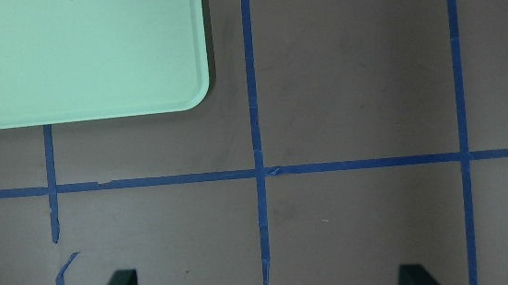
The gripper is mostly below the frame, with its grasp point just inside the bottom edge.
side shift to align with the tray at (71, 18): Left by 20.2 centimetres.
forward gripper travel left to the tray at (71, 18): 34.7 centimetres.
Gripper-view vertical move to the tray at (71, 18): Up.
